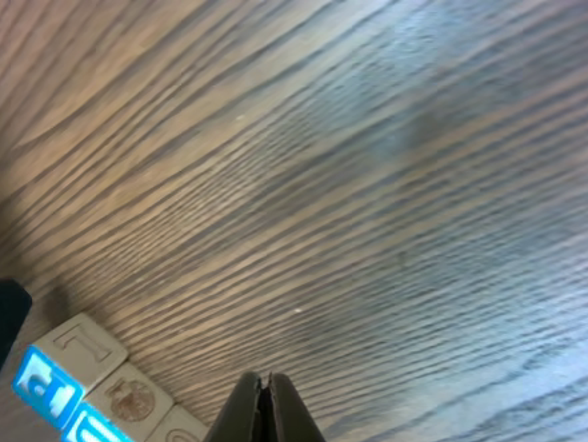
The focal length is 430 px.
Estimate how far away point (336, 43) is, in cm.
13.1
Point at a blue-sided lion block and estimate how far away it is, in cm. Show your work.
Location: (72, 358)
Endpoints: (39, 341), (91, 389)
Apparent size = √((91 - 39)² + (389 - 341)²) = 71 px
Physical size ≈ 2.9 cm
Distance = focal length × physical size / apparent size = 430 × 2.9 / 71 = 17.6 cm
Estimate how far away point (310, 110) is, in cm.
14.0
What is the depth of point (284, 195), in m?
0.15
